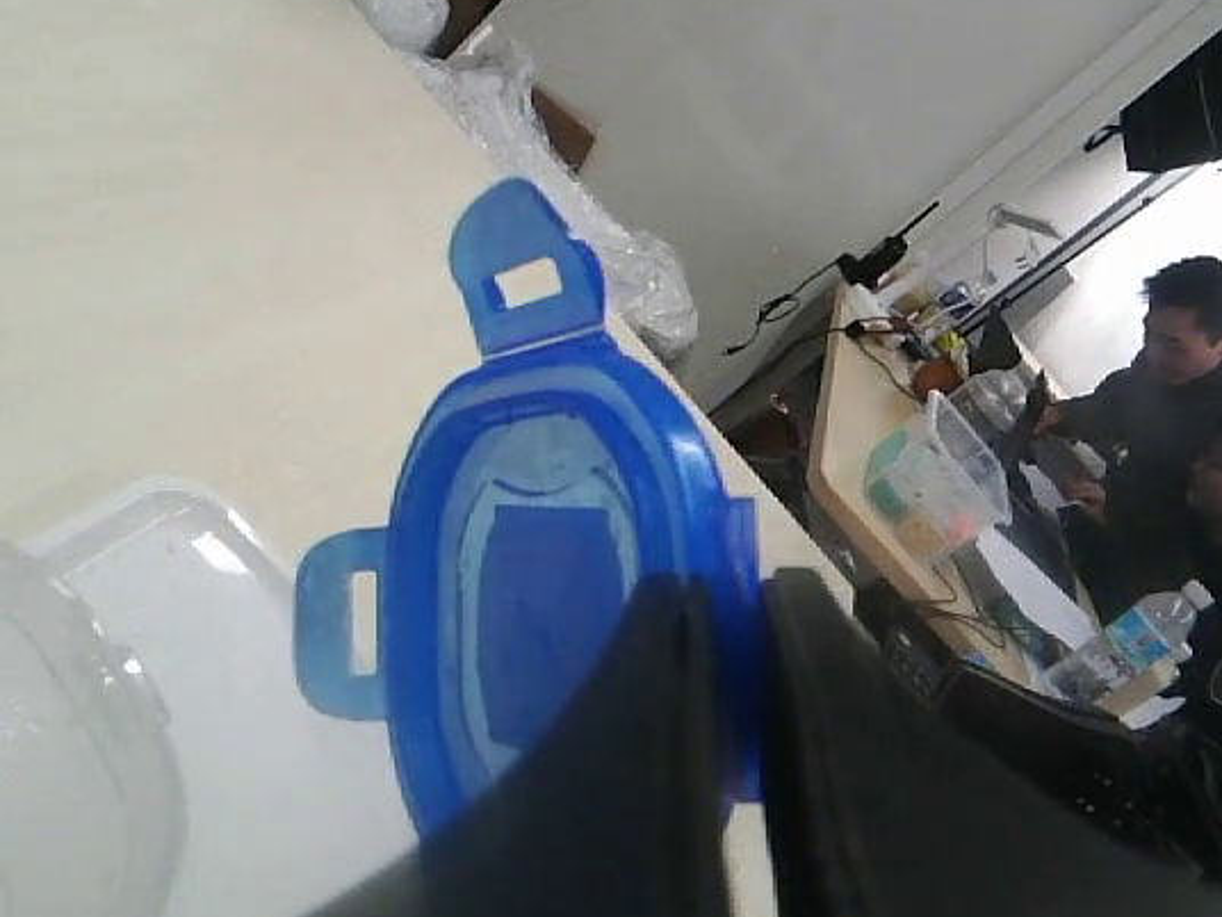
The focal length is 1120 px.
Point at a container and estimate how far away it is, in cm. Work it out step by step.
Position in the image: (935, 480)
Endpoints: (892, 434), (977, 533)
Apparent size = √((977 - 892)² + (533 - 434)²) = 130 px
True size ≈ 15.5 cm
Distance = focal length · true size / apparent size = 1120 · 15.5 / 130 = 133.5 cm
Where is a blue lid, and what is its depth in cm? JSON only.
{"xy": [559, 475], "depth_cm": 16.0}
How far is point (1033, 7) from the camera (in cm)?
232.1
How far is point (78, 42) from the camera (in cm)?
59.0
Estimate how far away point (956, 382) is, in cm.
210.9
